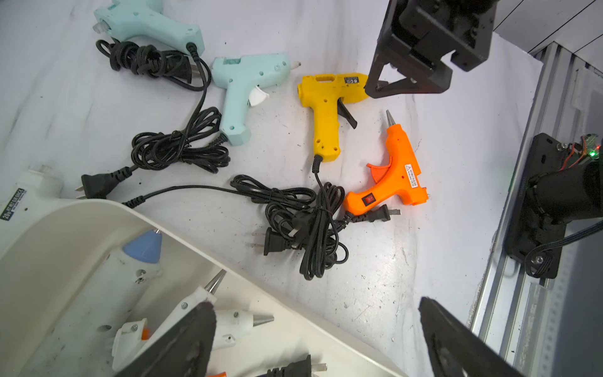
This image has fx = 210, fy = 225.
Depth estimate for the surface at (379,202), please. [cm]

24.8 cm

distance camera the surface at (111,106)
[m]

0.247 m

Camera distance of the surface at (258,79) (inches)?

10.2 in

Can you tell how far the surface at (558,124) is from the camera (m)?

0.348 m

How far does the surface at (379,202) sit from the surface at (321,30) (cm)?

25.5 cm

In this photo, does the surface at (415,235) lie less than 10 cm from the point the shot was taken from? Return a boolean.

False

